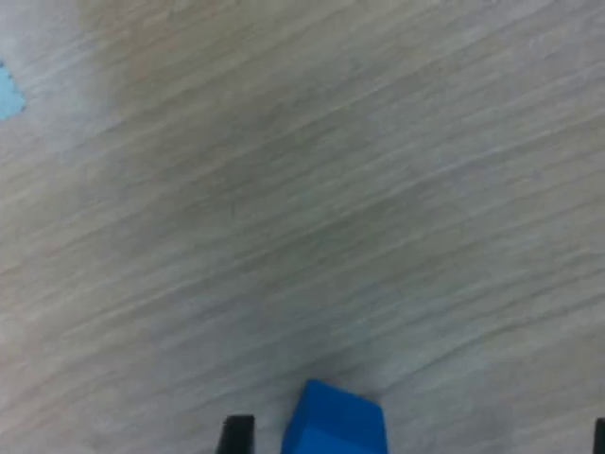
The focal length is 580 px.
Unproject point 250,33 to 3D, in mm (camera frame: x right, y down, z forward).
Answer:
(-14, -55, 163)

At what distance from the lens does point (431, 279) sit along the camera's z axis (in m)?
0.178

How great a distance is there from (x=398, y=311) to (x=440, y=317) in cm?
1.3

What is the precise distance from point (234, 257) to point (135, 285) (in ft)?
0.108

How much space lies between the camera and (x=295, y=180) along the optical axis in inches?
6.78

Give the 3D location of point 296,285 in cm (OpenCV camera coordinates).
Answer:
(-0.2, 1.8, 18.0)

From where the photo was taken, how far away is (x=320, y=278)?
179mm

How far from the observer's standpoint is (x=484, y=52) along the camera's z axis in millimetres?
161

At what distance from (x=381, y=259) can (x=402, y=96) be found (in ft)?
0.160

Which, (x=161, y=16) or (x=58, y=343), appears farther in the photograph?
(x=58, y=343)

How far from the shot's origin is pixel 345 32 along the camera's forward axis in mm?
162

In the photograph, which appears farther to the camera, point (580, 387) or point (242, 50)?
point (580, 387)

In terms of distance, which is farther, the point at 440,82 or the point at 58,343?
the point at 58,343

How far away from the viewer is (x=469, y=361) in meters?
0.184

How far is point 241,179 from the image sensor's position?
17.3cm

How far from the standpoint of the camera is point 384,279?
178mm

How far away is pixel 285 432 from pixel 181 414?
35mm

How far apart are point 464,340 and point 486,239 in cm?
3.3

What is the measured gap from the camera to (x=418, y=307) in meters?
0.180

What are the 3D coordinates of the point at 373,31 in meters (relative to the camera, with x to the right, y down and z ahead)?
(0.020, -0.055, 0.161)

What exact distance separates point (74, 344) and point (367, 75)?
125mm
